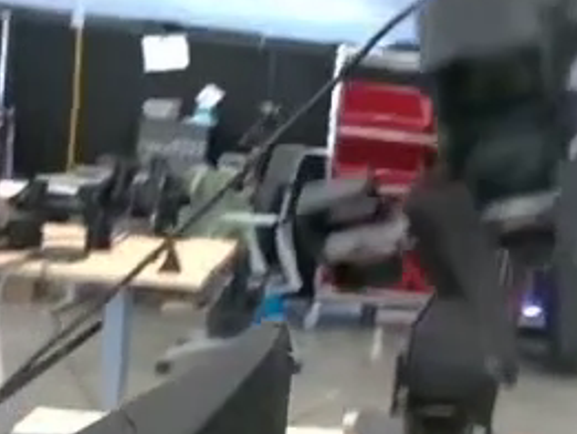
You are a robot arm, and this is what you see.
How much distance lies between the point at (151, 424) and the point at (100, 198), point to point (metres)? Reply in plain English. The distance separating the point at (151, 424) and the point at (100, 198) is roughly 2.239 metres.
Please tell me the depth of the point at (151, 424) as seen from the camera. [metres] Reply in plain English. Measured from the camera, the point at (151, 424) is 0.073 metres away.
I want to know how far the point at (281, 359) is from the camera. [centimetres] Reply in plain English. The range from the camera to the point at (281, 359) is 9.9 centimetres.
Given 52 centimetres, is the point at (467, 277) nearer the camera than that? Yes
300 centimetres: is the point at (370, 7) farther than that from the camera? Yes
